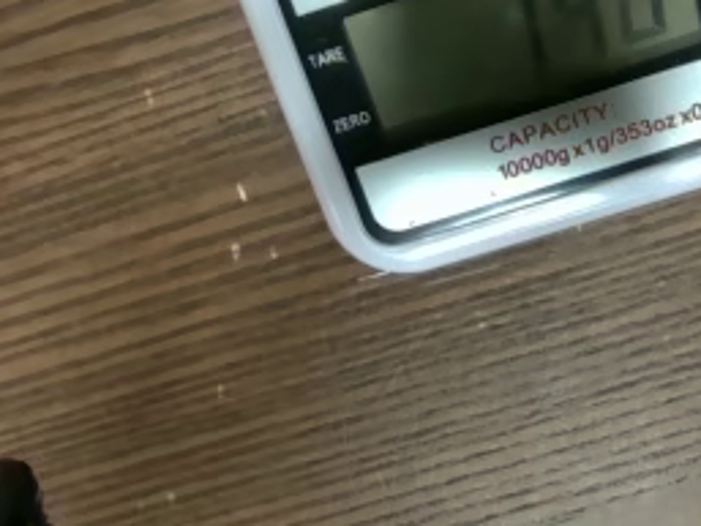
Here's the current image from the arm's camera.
<question>Which sits in front relative to the camera, point (538, 126) or point (380, 412)?</question>
<answer>Point (538, 126)</answer>
<question>Tell me the distance between the camera and point (66, 121).</question>
<answer>163 millimetres</answer>
<question>Kindly provide the distance between point (432, 12) and point (454, 189).</question>
<answer>28 millimetres</answer>
<question>Hey, which is nearer the camera, point (432, 12) or point (525, 445)?</question>
<answer>Point (432, 12)</answer>
<question>In this picture, how far from the camera is point (525, 494)?</question>
<answer>169 millimetres</answer>
<question>In this image, is point (454, 189) over 100 millimetres away from the camera? Answer yes or no.</question>
<answer>Yes</answer>
<question>What is the distance between point (66, 121) and point (525, 445), measured point to point?</question>
<answer>102 millimetres</answer>
